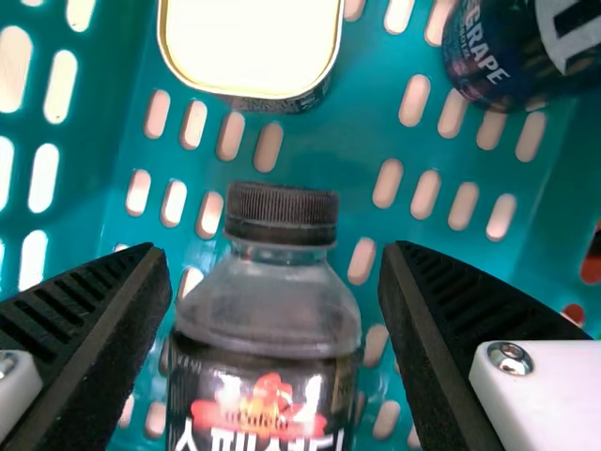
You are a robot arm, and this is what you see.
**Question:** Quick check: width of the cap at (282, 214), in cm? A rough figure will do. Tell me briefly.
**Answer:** The true width of the cap at (282, 214) is 2 centimeters.

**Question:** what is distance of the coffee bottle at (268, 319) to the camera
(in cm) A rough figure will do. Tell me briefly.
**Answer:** In this image, the depth of the coffee bottle at (268, 319) is roughly 11 centimeters.

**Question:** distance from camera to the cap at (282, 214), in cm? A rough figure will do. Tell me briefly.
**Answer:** From the lens, the cap at (282, 214) is about 11 centimeters away.

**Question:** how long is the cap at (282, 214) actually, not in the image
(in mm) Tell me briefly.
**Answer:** Lengthwise, the cap at (282, 214) comes in at around 37 millimeters.

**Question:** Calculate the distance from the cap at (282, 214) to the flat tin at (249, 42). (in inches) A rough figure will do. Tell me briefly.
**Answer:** Going straight from the cap at (282, 214) to the flat tin at (249, 42) covers 2 inches.

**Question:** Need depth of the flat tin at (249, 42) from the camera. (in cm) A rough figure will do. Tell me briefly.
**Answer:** The flat tin at (249, 42) is at a depth of 11 centimeters.

